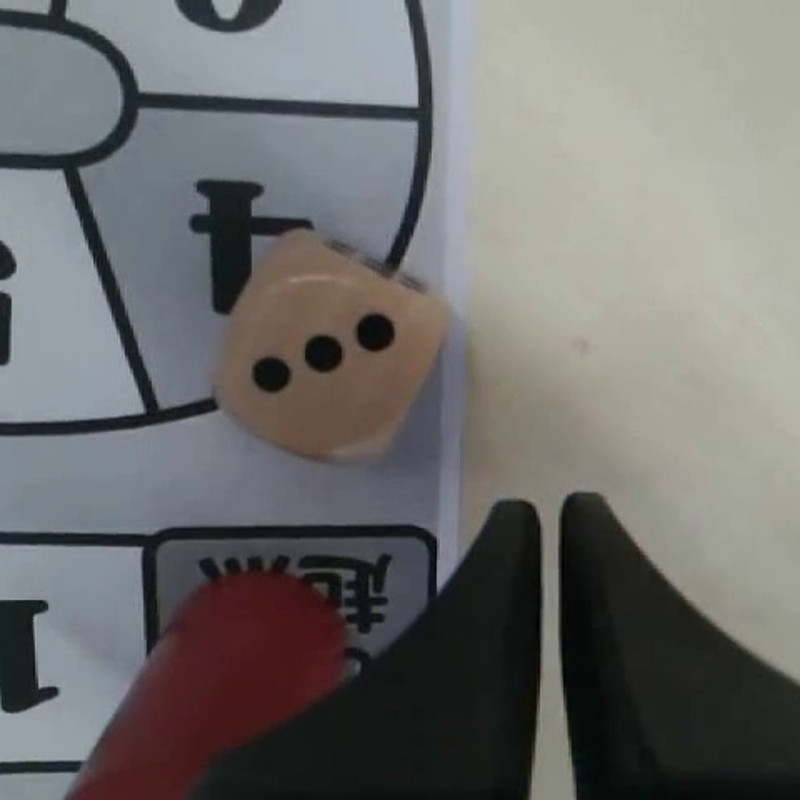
From this photo, how wide is the die seen at (335, 340), in cm? Round it.
3
How much distance separates the camera from the board seen at (164, 134), in cm? Round it.
14
